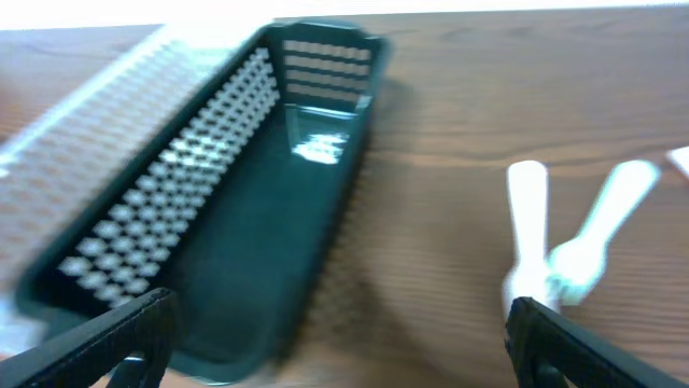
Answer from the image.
Q1. Report the distance the white handle at (632, 178) lies ahead of the fingertips along the gripper's heading.
A1. 7.5 inches

Q2. Given the gripper's current pointing direction, how far ahead of the fingertips is the dark basket at (209, 224)?
A2. 7.2 inches

Q3. By how much, and which way, is the white handle at (632, 178) off to the side of the gripper?
A3. right 9.2 inches

Q4. For the dark basket at (209, 224), what's the left/right correction for the gripper?
A4. left 4.4 inches

